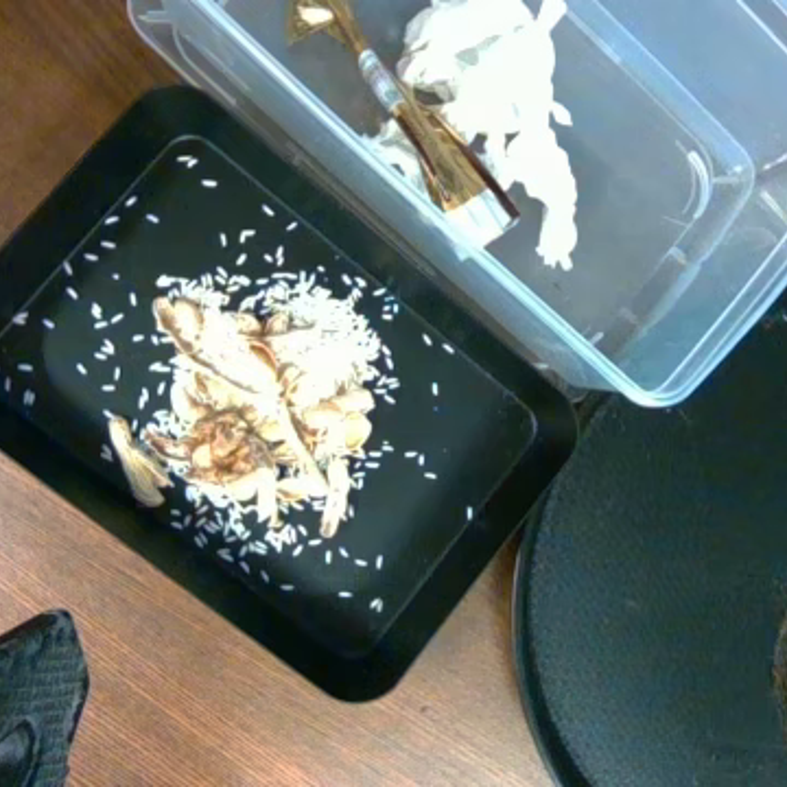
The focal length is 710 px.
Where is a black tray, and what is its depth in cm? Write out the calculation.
Pixel: (342, 602)
Endpoints: (31, 218), (482, 568)
Size in the image = √((482 − 31)² + (568 − 218)²) = 571 px
Actual size ≈ 28.0 cm
Depth = focal length × actual size / size in the image = 710 × 28.0 / 571 = 34.8 cm
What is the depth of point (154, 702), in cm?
36.1
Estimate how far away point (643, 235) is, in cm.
40.9
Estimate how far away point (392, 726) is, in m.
0.382
